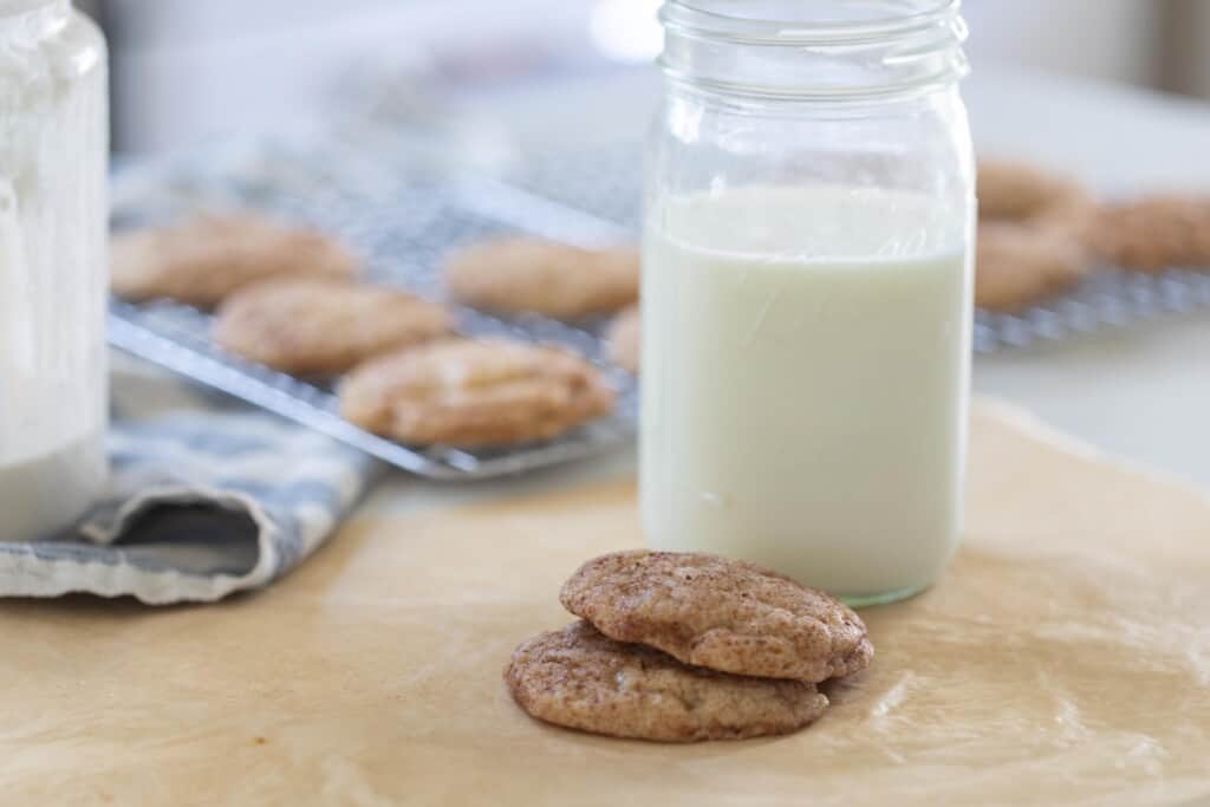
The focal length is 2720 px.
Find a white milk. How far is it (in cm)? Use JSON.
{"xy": [808, 383], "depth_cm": 76.9}
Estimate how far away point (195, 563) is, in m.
0.801
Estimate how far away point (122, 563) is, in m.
0.781
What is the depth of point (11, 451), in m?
0.791
